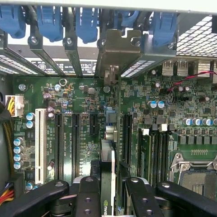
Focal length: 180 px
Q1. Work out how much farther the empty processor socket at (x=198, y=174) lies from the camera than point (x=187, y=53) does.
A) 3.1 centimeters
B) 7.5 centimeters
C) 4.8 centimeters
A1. C)

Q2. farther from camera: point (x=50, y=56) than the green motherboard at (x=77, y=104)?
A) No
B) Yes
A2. A)

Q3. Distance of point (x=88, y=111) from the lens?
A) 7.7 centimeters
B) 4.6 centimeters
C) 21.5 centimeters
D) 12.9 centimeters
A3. C)

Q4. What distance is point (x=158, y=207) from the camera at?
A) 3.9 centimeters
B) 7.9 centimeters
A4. B)

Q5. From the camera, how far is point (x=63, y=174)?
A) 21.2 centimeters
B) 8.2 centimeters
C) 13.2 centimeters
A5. A)

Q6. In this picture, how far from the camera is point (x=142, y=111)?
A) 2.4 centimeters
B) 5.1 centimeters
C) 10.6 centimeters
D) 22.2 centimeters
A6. D)

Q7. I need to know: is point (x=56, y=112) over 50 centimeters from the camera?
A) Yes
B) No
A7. B)

